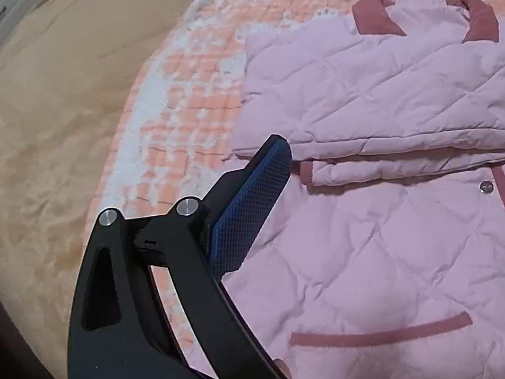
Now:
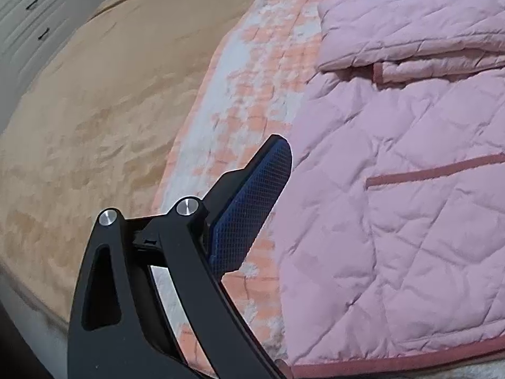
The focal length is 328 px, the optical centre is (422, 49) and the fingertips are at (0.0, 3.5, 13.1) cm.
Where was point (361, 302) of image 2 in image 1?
out of view
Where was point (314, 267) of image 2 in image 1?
out of view
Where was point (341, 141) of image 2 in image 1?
[259, 275]
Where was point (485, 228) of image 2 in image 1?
out of view
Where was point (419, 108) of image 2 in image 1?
[359, 234]
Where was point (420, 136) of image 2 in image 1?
[359, 281]
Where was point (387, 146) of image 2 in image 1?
[316, 292]
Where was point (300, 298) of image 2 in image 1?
out of view
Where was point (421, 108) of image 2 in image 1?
[363, 236]
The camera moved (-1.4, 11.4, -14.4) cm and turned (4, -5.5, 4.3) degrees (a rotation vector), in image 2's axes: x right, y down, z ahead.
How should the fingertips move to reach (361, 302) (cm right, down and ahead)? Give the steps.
Match in image 1: out of view, so can't triangulate
Depth by eye ≈ 20.4 cm
Right of the camera ≈ -4.9 cm
Down from the camera ≈ 20.6 cm
From the fingertips = (right, down, depth) - fingertips = (-4.9, 20.6, 20.4) - (0.0, 3.5, 13.1) = (-4.9, 17.1, 7.3) cm
Would the fingertips close on that exact spot? no
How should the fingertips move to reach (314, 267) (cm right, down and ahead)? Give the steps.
Match in image 1: out of view, so can't triangulate
Depth by eye ≈ 21.8 cm
Right of the camera ≈ -9.0 cm
Down from the camera ≈ 18.1 cm
From the fingertips = (right, down, depth) - fingertips = (-9.0, 18.1, 21.8) - (0.0, 3.5, 13.1) = (-9.0, 14.6, 8.7) cm
Would the fingertips close on that exact spot? no
